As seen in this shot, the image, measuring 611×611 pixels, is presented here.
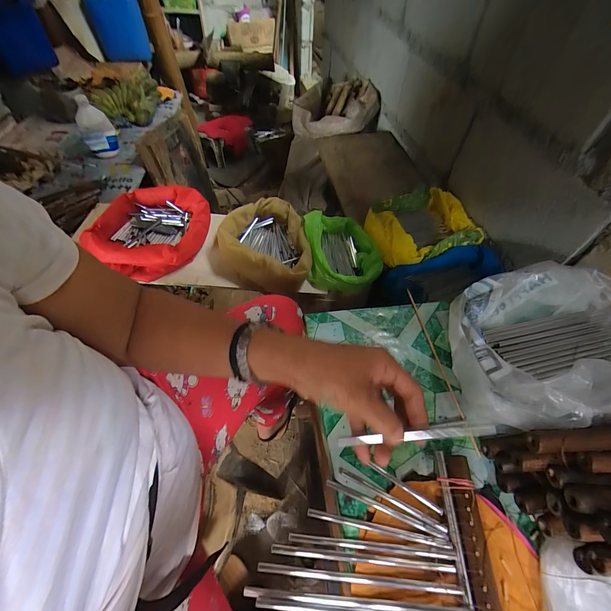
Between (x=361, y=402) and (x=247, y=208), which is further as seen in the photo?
(x=247, y=208)

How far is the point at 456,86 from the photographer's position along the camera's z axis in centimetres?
72.9

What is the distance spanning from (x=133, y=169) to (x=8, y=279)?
0.861 metres

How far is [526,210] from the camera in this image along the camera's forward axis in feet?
1.953

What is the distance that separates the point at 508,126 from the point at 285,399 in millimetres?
771

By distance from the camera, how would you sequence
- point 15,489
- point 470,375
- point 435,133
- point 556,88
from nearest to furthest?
point 15,489 < point 470,375 < point 556,88 < point 435,133

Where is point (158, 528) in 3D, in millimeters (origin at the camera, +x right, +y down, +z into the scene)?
(-158, 241, 308)

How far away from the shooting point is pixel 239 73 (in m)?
2.051

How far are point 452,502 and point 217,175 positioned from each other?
6.709 feet

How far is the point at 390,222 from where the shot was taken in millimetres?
713

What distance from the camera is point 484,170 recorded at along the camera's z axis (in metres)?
0.730

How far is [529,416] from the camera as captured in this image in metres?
0.293

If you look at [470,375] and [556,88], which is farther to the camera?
[556,88]

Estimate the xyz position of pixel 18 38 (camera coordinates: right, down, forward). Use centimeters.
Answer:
(-110.4, -102.9, 109.8)

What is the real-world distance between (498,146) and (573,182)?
257 mm

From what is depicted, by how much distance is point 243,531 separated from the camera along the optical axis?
0.741 metres

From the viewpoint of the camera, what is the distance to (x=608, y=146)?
434 mm

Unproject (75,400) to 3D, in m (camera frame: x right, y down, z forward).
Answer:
(-0.160, 0.066, 0.199)

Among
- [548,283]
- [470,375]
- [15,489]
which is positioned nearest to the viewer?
[15,489]

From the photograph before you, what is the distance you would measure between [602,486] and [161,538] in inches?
17.27

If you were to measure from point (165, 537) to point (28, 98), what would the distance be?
5.634 feet

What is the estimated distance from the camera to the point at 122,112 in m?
1.039

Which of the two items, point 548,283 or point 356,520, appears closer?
point 356,520
